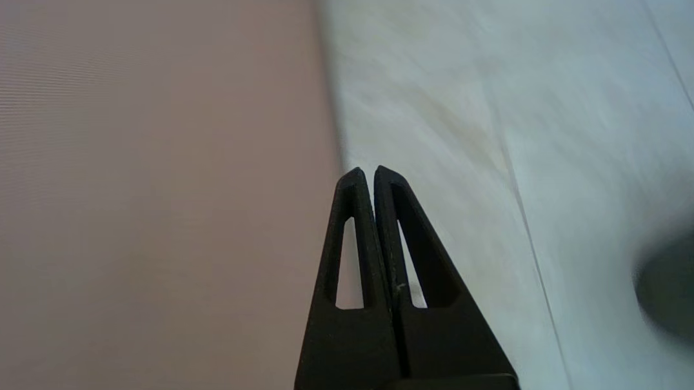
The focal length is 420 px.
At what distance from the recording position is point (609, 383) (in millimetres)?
630

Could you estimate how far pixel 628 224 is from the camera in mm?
695

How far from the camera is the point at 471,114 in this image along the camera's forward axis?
84.8cm

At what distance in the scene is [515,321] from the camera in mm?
695

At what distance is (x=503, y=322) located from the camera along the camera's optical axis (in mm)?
699

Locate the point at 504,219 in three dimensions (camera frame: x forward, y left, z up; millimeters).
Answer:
(757, -280, -44)

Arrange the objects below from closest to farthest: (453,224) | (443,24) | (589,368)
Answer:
1. (589,368)
2. (453,224)
3. (443,24)

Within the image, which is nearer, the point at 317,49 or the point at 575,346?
the point at 575,346

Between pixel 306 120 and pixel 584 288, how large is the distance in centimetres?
53.5

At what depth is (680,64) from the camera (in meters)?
0.765

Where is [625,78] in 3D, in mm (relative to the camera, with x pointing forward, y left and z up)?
(785, -515, 215)

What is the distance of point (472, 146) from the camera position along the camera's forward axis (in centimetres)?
82.2

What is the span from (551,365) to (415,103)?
546 millimetres

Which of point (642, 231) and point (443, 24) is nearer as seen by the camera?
point (642, 231)

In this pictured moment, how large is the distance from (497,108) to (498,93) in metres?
0.034

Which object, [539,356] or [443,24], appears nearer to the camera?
[539,356]

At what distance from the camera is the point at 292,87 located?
679 millimetres

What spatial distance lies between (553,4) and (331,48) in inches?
19.14

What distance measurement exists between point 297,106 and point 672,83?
0.669m

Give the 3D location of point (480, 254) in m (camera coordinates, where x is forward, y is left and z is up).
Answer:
(0.746, -0.234, -0.105)

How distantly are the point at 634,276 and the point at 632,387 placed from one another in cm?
16.7

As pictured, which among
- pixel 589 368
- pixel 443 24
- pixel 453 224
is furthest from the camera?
pixel 443 24

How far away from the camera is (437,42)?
0.927 meters
